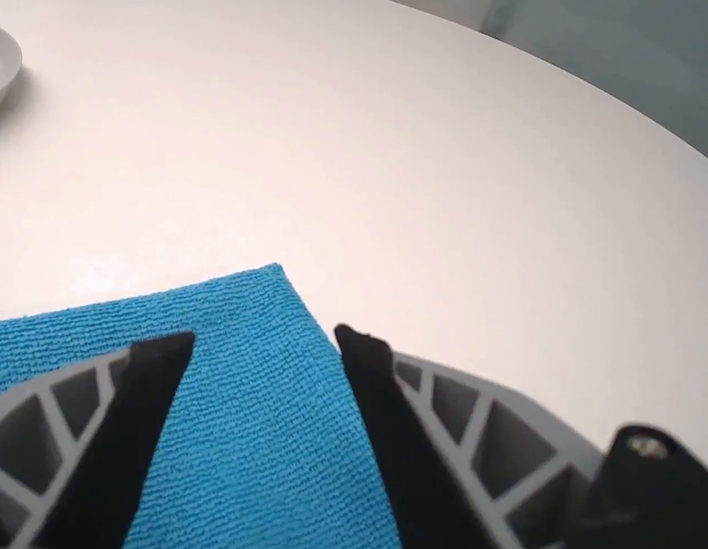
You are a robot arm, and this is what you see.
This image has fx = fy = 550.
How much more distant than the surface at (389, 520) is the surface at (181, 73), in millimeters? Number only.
208
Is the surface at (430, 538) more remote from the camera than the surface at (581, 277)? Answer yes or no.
No
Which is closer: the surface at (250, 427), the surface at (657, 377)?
surface at (250, 427)
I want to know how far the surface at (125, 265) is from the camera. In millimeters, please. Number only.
219
